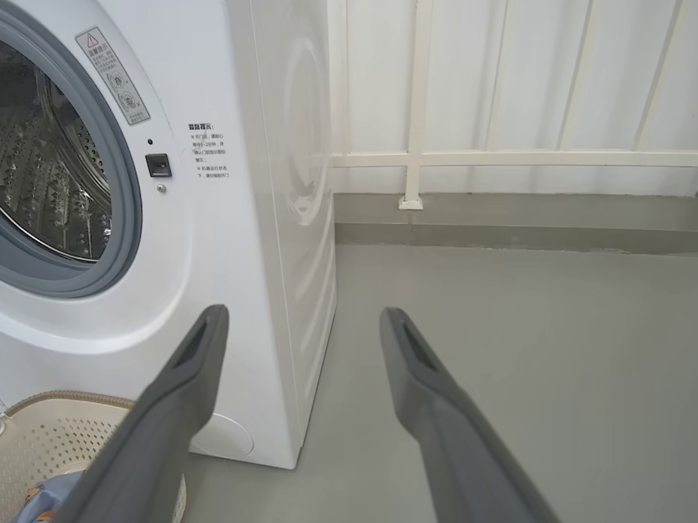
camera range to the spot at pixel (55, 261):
450 mm
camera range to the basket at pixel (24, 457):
466 mm
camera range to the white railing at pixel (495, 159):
1065 mm
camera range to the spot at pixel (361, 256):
1063 mm
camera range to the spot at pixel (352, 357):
736 mm
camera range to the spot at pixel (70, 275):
415 mm
